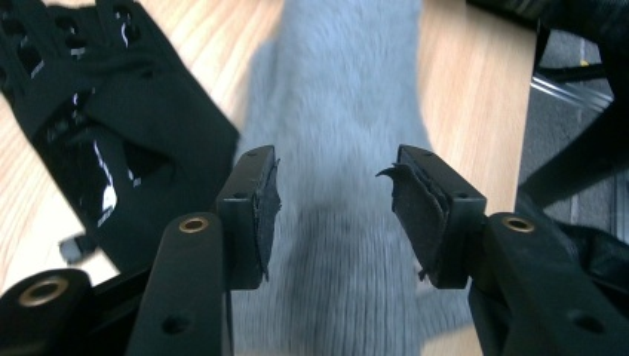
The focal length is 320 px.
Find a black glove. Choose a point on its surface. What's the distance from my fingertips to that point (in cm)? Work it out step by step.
Where the fingertips would meet: at (343, 183), depth ≈ 11.2 cm
Black glove: at (132, 135), depth ≈ 17.5 cm
Ahead = object depth - fingertip depth = 17.5 - 11.2 = 6.3 cm
Right of the fingertips ≈ -11.0 cm
Down from the fingertips ≈ -2.5 cm
Straight-line distance = √(ahead² + right² + down²) = √(6.3² + (-11.0)² + (-2.5)²) = 12.9 cm
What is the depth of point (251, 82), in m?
0.21
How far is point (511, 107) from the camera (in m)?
0.24
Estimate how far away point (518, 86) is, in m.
0.25
